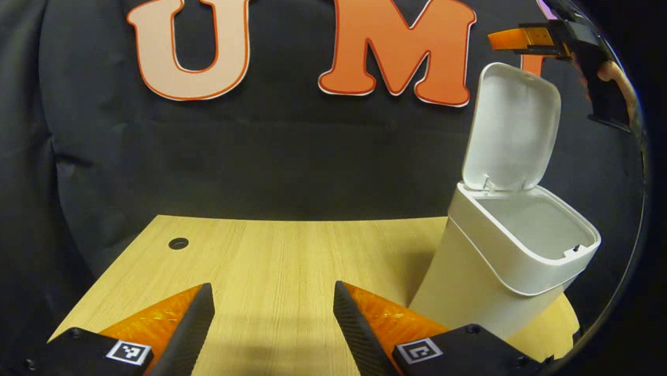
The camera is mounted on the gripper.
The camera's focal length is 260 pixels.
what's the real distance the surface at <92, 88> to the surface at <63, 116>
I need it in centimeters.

10.8 centimeters.

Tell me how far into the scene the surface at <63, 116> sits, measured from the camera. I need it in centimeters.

28.7 centimeters.

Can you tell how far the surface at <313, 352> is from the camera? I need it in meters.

0.314 meters.

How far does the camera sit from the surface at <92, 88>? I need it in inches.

13.1 inches.

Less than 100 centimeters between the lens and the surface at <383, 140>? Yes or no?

Yes.

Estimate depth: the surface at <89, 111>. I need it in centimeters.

34.8 centimeters.

